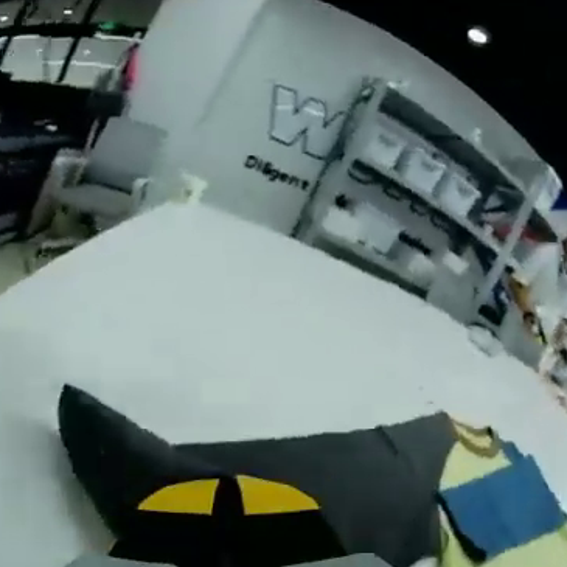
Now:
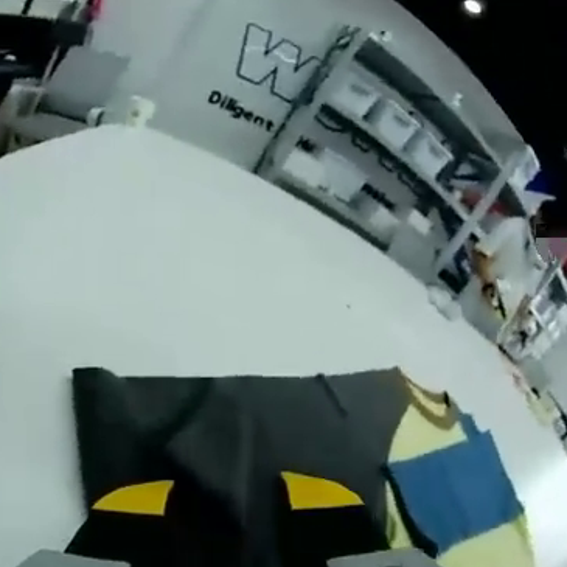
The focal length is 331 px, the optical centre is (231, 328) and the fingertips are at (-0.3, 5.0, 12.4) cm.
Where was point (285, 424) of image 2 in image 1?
[350, 471]
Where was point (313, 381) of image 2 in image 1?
[372, 432]
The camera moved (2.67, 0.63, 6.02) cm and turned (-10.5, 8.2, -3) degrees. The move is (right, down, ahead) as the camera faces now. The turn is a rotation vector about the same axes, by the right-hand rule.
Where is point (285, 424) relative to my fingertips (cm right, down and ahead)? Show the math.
In image 1: (350, 471)
Lens distortion: too large to triangulate
Depth: about 21.4 cm
Right of the camera: about 3.6 cm
Down from the camera: about 6.5 cm
From the fingertips = (right, down, depth) - fingertips = (3.6, 6.5, 21.4) - (-0.3, 5.0, 12.4) = (3.9, 1.5, 9.0) cm
Would the fingertips close on that exact spot? no
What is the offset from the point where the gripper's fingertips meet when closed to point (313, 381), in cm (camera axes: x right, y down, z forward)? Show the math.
In image 1: (372, 432)
Lens distortion: too large to triangulate
Depth: about 26.8 cm
Right of the camera: about 6.8 cm
Down from the camera: about 4.4 cm
From the fingertips = (right, down, depth) - fingertips = (6.8, 4.4, 26.8) - (-0.3, 5.0, 12.4) = (7.1, -0.6, 14.4) cm
Would the fingertips close on that exact spot? no
